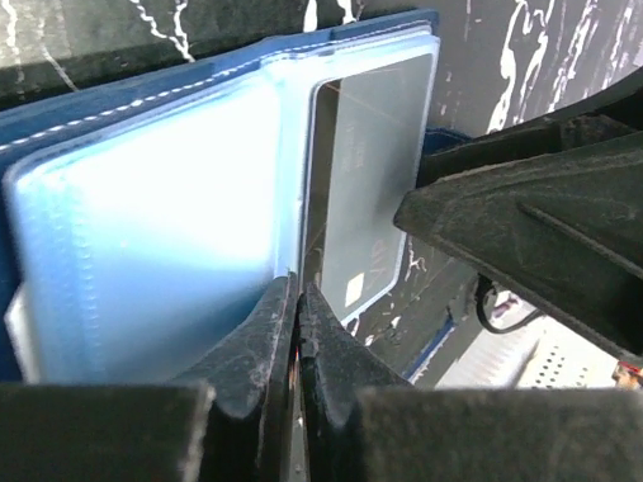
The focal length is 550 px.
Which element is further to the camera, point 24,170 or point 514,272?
point 514,272

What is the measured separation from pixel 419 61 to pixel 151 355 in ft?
0.365

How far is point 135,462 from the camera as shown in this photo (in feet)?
0.102

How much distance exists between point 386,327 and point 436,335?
10.0 cm

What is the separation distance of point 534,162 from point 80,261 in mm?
121

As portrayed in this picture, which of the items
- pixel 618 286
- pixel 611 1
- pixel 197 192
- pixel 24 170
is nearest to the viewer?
pixel 24 170

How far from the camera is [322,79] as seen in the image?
0.412 feet

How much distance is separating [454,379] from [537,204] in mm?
316

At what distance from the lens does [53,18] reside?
0.082m

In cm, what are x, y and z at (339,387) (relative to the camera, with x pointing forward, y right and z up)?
(7.9, 0.2, -2.1)

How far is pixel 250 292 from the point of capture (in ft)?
0.433

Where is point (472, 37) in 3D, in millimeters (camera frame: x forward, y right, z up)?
(212, 58, 79)

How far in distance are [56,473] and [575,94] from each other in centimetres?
43.8

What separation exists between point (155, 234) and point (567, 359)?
0.836 m

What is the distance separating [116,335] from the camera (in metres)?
0.098

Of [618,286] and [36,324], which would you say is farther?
[618,286]

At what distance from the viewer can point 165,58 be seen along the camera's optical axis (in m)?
0.102

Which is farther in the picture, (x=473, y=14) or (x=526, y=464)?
(x=473, y=14)

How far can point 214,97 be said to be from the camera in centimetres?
10.0

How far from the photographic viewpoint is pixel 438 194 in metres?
0.161

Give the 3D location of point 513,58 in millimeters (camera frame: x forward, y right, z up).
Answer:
(260, 91, 87)

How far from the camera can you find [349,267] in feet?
0.576

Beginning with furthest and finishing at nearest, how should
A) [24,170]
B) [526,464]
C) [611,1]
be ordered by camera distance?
[611,1], [24,170], [526,464]
